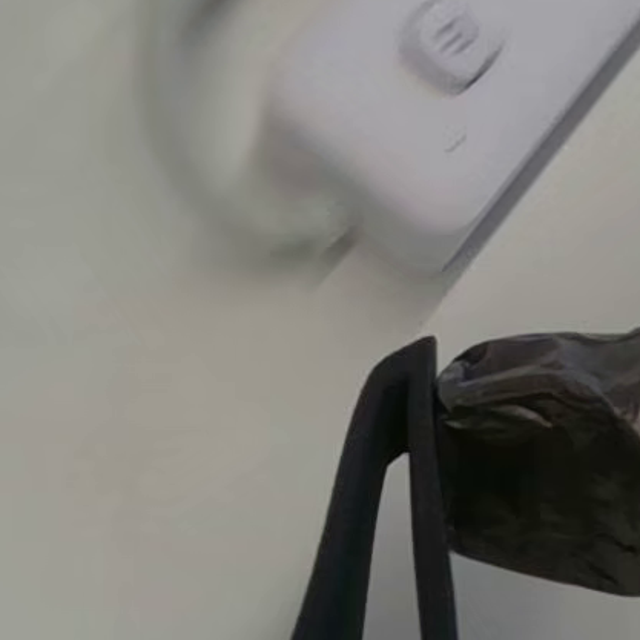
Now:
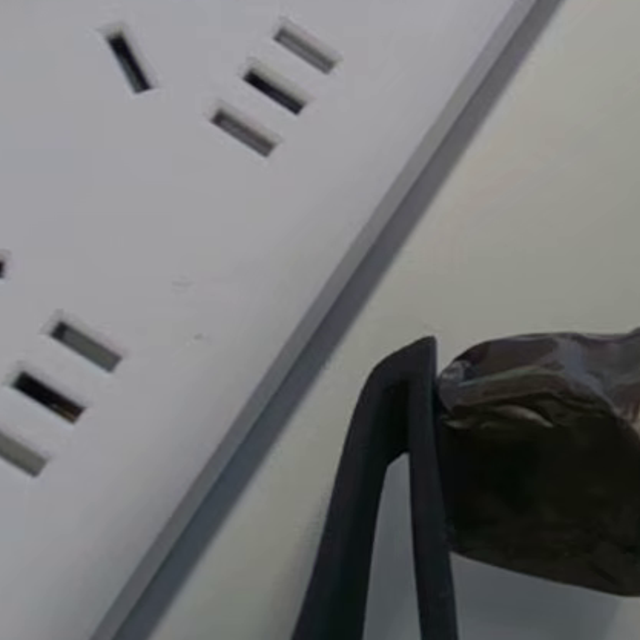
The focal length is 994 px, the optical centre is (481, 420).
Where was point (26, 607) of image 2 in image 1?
[572, 38]
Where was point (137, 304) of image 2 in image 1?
out of view
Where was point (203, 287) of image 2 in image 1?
out of view
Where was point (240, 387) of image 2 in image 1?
out of view
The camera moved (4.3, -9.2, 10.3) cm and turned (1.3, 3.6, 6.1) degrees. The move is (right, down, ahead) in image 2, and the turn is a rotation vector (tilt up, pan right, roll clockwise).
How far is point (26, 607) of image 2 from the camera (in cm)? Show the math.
Match in image 1: (572, 38)
Lens distortion: small
Without the rotation = (572, 38) rotated by (-1.3, -3.6, -6.1) degrees = (470, 60)
Disparity in y = 60 - 607 = -547 px
Pixels from centre = 60 - 420 = -360 px
Depth = (focal length · move down - pixels from centre · move ahead) / disparity = (994 · (-9.2) - (-360) · 10.3) / (-547) = (-9144.8 - (-3708)) / (-547) = -5436.8 / (-547) = 9.9 cm
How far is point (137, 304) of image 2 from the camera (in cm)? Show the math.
Match in image 1: out of view, so can't triangulate
Estimated depth ≈ 10.7 cm
